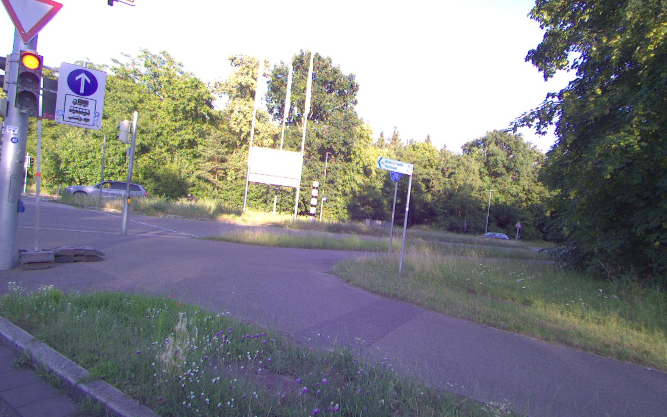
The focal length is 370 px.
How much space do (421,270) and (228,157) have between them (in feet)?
134

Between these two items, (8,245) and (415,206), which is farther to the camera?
(415,206)

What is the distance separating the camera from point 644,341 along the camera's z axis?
519 cm

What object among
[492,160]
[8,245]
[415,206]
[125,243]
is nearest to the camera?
[8,245]

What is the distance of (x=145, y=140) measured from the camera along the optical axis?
41.8 meters

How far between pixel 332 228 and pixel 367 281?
17.0m

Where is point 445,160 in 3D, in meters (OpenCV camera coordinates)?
(20.44, -8.30, 67.56)

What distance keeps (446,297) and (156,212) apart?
17.0 meters

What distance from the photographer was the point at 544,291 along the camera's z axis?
837 centimetres

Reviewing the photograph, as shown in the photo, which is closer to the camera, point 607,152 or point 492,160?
point 607,152

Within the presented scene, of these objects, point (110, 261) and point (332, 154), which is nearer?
point (110, 261)

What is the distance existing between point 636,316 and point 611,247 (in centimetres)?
301

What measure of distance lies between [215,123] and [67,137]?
17.0 meters

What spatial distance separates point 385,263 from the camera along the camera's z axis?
33.0 ft

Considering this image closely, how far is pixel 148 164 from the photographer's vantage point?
1623 inches

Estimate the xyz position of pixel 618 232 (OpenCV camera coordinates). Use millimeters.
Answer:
(7487, 616, 9610)

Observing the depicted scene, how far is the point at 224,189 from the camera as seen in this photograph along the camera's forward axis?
147 ft

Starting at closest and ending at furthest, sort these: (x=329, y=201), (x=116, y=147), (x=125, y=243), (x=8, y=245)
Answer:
(x=8, y=245), (x=125, y=243), (x=116, y=147), (x=329, y=201)

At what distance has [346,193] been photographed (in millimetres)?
53238

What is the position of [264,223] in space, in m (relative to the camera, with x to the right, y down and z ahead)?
(-4.08, 0.85, 22.32)

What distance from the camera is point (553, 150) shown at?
8.97 m

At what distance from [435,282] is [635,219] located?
6.12 metres

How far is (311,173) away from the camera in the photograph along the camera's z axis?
152ft
